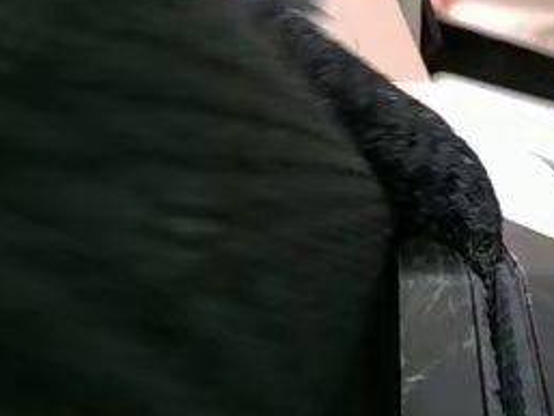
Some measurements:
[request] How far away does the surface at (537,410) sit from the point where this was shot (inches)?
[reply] 2.4 inches
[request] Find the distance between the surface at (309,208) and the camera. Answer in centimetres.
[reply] 7.0 centimetres
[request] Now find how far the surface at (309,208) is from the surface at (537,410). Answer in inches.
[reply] 0.9 inches
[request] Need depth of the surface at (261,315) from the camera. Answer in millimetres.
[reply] 66 millimetres
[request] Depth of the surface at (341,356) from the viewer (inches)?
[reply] 2.7 inches
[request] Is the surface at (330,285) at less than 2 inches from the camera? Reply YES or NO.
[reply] NO
